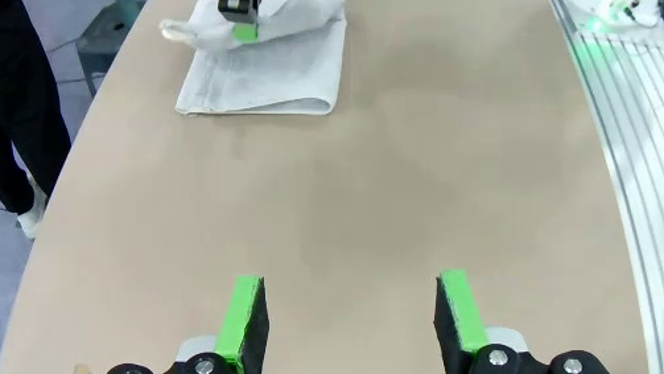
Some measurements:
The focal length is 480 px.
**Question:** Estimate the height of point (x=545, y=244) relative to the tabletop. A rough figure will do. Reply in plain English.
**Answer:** Its height is 0 inches.

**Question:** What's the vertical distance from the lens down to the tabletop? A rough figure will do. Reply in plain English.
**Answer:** The camera is at 15 inches.

